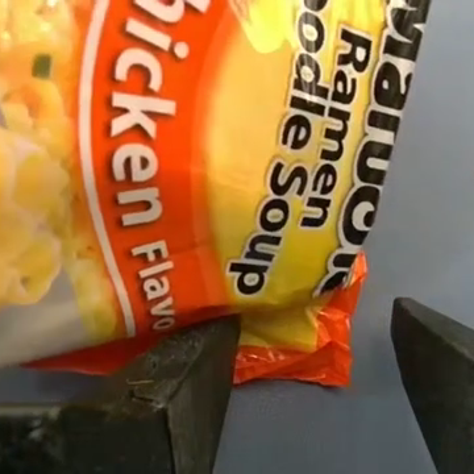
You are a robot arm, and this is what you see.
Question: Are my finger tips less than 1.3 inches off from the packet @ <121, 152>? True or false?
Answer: false

